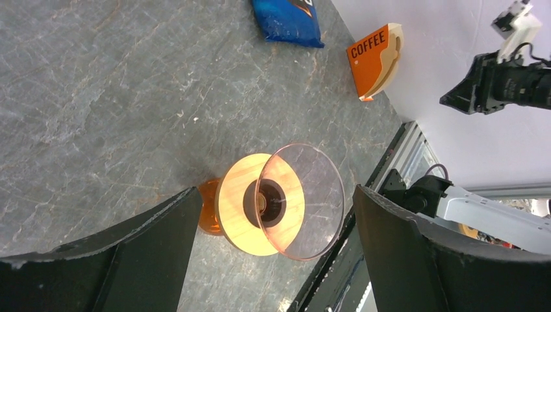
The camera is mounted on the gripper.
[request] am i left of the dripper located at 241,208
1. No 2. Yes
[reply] 1
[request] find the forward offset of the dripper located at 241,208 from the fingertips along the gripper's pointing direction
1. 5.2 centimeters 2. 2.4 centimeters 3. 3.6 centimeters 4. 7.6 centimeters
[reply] 4
